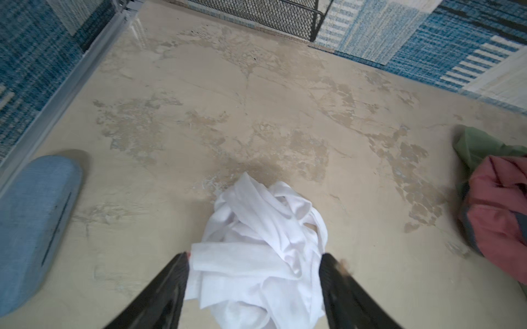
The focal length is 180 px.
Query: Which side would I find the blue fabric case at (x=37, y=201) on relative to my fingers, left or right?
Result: left
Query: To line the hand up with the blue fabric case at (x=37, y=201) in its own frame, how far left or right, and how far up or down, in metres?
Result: 0.239 metres left, then 0.045 metres down
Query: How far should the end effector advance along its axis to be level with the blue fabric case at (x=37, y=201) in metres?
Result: 0.106 metres
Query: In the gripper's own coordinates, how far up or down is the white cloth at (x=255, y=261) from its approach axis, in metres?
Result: 0.081 metres down
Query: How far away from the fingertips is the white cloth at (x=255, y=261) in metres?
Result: 0.102 metres
